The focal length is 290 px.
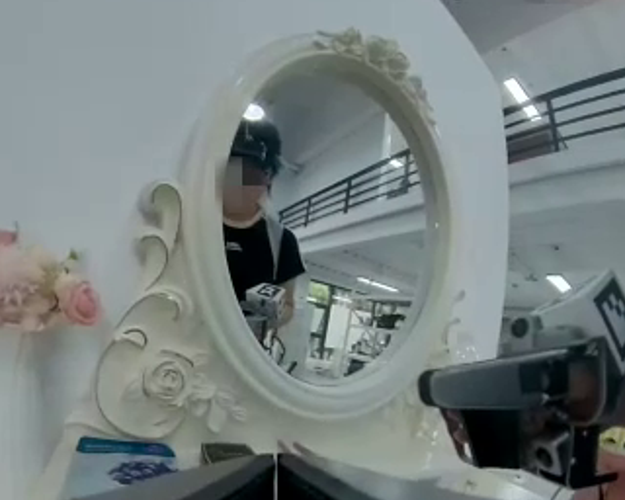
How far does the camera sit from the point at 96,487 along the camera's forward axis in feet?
0.536

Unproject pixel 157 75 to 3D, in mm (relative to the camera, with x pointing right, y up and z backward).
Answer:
(-197, 244, -349)

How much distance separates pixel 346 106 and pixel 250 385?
0.524 metres

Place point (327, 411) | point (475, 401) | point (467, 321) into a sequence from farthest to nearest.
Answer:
point (467, 321) → point (327, 411) → point (475, 401)

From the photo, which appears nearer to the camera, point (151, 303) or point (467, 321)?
point (151, 303)

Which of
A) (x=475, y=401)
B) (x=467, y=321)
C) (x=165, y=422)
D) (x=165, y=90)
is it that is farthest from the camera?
(x=467, y=321)

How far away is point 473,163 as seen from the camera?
29.56 inches

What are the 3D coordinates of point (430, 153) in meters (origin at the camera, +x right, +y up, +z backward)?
(0.252, 0.211, -0.627)

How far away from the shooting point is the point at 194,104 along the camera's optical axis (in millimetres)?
369

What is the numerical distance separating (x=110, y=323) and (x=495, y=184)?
3.273 ft

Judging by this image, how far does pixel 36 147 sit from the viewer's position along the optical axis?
0.268 m

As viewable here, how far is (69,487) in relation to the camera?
0.489 ft

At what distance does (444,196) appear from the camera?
0.622 meters

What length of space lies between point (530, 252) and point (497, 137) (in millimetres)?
3440

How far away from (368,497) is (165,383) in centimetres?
29.3

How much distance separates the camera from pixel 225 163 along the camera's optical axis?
0.366 metres

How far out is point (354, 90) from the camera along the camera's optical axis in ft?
1.883

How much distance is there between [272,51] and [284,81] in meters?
0.050

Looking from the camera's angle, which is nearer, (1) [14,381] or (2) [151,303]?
(1) [14,381]

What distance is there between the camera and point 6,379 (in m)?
0.161

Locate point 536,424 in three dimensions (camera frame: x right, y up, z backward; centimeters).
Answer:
(17.7, -12.3, -17.5)

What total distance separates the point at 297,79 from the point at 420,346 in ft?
1.731

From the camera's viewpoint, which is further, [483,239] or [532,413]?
[483,239]
